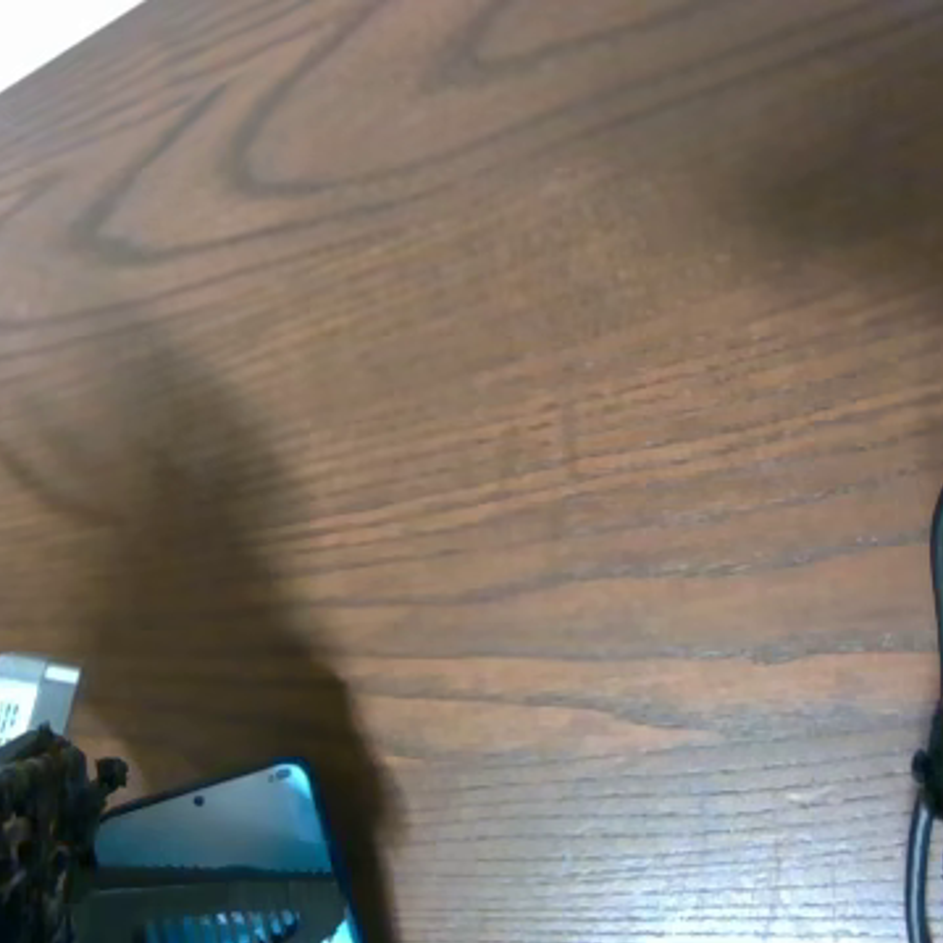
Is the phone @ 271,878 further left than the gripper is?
yes
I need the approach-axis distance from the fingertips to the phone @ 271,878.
approximately 11.2 cm
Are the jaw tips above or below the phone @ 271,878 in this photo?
above
